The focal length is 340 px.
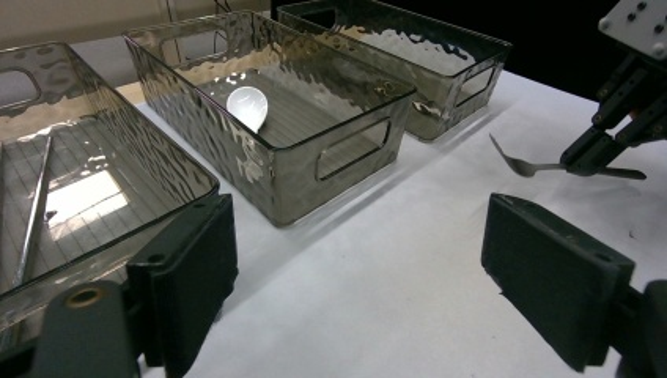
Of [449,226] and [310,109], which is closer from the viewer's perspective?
[449,226]

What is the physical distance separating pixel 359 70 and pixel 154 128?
0.196 m

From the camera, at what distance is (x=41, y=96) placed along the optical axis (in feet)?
1.042

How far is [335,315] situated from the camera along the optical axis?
21.8 cm

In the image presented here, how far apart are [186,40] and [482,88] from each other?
0.349 metres

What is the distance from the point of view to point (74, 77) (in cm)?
32.3

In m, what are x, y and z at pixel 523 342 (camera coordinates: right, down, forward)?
(0.119, 0.096, 0.213)

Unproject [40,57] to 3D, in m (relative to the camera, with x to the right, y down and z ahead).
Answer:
(-0.258, -0.116, 0.298)

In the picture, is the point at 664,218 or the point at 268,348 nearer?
the point at 268,348

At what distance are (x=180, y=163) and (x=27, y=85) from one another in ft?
0.707

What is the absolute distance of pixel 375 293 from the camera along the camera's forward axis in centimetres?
23.2

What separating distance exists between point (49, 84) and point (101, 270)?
0.261 m

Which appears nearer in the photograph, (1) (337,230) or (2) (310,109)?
(1) (337,230)

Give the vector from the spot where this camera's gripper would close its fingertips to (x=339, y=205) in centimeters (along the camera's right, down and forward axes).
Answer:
(-0.5, 0.6, 17.8)

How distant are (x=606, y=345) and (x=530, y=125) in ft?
1.348

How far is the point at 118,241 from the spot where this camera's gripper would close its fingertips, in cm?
11.6

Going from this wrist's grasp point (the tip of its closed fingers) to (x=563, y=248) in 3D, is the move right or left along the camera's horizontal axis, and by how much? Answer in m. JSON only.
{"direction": "right", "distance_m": 0.039}

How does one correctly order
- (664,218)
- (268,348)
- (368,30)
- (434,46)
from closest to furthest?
(268,348), (664,218), (434,46), (368,30)

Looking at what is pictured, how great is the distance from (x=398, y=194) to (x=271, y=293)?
0.144 metres

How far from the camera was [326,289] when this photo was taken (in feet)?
0.760

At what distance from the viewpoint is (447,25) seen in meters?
0.446

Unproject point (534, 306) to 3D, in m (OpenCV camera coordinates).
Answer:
(0.048, 0.028, 0.081)

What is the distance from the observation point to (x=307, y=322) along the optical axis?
0.213 metres

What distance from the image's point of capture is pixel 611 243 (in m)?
0.281

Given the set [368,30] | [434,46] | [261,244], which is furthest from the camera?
[368,30]

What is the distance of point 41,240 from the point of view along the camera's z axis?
9.40 inches

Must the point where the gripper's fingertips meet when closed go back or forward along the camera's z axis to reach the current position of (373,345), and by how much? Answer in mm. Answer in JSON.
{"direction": "forward", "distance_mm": 92}
